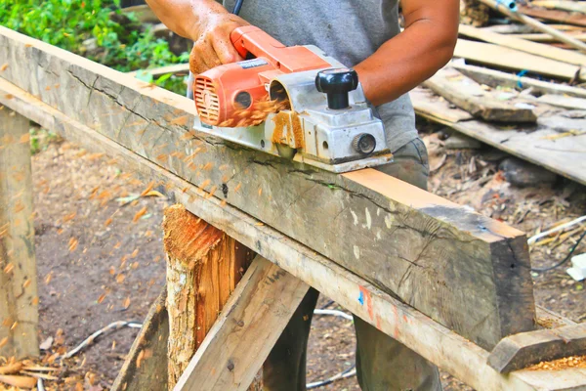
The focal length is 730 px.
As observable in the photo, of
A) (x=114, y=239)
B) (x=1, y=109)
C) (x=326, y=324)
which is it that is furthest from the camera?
(x=114, y=239)

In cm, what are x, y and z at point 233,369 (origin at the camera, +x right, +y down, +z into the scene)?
(-19, 56, 235)

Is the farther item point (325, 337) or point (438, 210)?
point (325, 337)

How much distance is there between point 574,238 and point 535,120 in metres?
0.98

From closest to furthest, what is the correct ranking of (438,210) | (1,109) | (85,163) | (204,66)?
(438,210)
(204,66)
(1,109)
(85,163)

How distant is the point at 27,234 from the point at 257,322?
201 centimetres

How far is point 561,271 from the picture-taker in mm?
4203

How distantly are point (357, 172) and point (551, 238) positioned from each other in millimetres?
3120

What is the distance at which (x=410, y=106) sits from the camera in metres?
2.52

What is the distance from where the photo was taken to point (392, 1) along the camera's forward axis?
2426mm

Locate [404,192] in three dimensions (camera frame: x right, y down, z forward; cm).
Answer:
(24, -1, 156)

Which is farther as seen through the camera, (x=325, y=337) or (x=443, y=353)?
(x=325, y=337)

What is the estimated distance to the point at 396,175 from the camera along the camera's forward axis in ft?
7.75

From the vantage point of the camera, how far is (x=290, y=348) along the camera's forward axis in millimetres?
2947

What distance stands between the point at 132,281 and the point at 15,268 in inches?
39.6

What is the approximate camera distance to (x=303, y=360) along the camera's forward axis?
9.86 feet

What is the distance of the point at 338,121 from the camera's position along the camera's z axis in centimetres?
158

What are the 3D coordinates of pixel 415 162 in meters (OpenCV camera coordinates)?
(0.40, -0.11, 2.40)

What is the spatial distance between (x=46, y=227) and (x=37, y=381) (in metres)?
1.83

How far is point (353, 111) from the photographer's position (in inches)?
62.9

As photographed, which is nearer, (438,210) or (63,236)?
(438,210)

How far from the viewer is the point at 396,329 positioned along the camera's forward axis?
1604 millimetres

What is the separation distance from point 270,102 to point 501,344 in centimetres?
79
